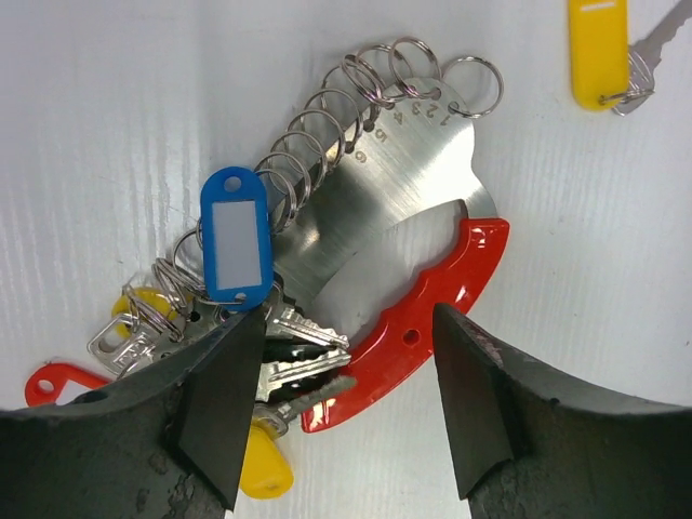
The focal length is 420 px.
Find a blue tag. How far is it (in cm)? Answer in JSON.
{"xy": [236, 237], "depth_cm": 13.6}
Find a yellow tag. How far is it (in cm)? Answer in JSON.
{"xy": [599, 49], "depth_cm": 15.4}
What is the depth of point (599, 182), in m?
0.172
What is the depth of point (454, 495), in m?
0.200
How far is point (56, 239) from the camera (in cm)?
13.9
